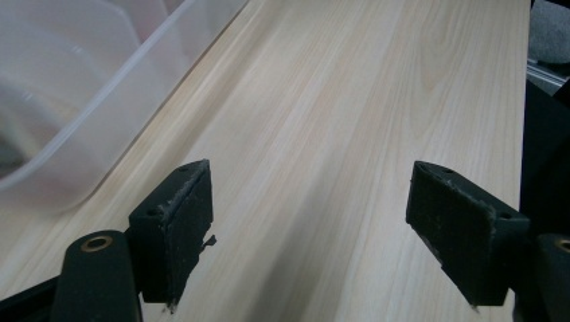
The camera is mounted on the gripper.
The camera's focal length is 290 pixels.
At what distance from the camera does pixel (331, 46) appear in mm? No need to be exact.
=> 216 mm
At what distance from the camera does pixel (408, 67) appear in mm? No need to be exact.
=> 214 mm
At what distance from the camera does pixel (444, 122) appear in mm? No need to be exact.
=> 194 mm
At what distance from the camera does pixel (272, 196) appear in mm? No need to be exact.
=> 160 mm
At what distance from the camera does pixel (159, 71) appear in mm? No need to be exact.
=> 150 mm
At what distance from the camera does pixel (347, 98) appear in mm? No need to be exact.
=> 196 mm
